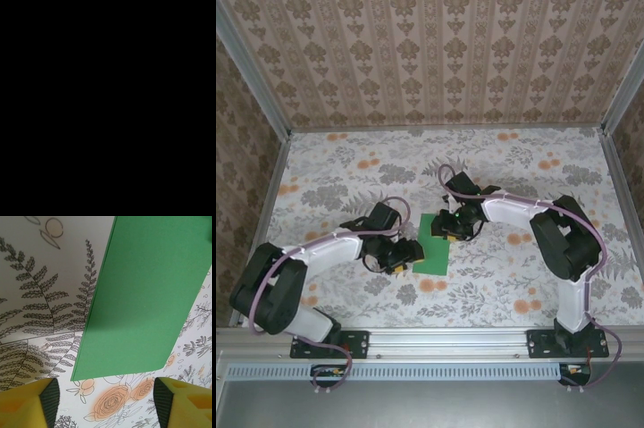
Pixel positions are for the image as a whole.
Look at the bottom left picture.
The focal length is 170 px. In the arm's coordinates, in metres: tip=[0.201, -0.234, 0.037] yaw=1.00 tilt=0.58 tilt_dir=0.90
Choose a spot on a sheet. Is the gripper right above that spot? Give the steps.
Sheet: pixel (150, 295)
Going straight down, the gripper lands at: (85, 359)
Error right in the image ≈ 0.053 m
Error up in the image ≈ 0.034 m
Image right, in the arm's axes = (cos(yaw), sin(yaw)) = (cos(1.00), sin(1.00)) = (0.540, 0.841)
Image up, in the arm's axes = (-sin(yaw), cos(yaw)) = (-0.841, 0.540)
Move = error right · image right + error up · image up = 0.053 · (0.540, 0.841) + 0.034 · (-0.841, 0.540) = (0.000, 0.063) m
New position = tip + move = (0.201, -0.234) + (0.000, 0.063) = (0.201, -0.171) m
Length of the move = √(0.000² + 0.063²) = 0.063 m
Lined up (within 0.02 m)? 0.063 ≥ 0.02, so no
